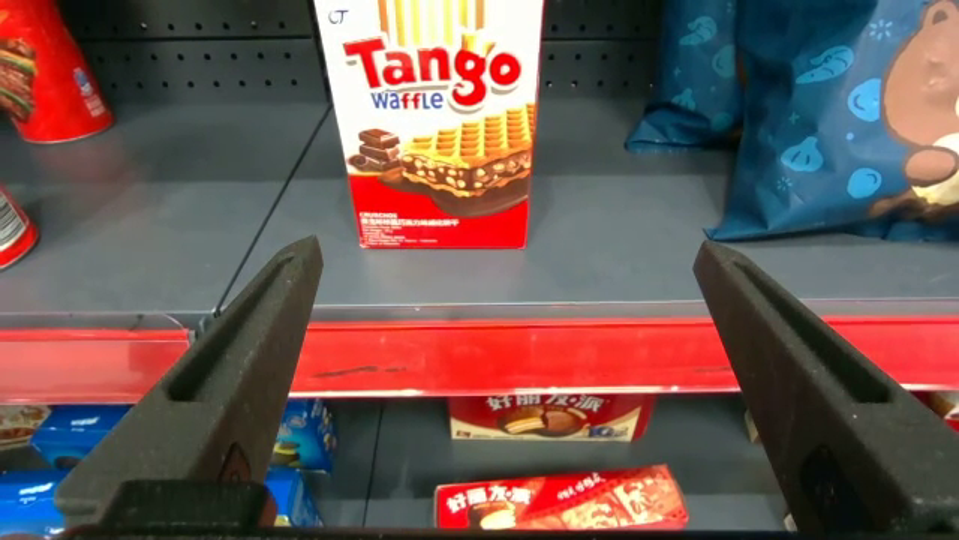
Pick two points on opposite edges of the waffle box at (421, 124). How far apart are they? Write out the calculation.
Actual size ≈ 10.6 cm
Edges: (337, 124), (535, 124)
Size in pixels = 535 - 337 = 198 px
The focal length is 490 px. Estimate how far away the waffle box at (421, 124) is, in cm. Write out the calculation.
Distance = focal length · actual size / size in pixels = 490 · 10.6 / 198 = 26.2 cm
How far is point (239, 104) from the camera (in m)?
0.49
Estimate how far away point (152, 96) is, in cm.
48.7
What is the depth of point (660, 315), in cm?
26.6
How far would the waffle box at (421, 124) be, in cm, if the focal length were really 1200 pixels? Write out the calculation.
Distance = focal length · actual size / size in pixels = 1200 · 10.6 / 198 = 64.2 cm
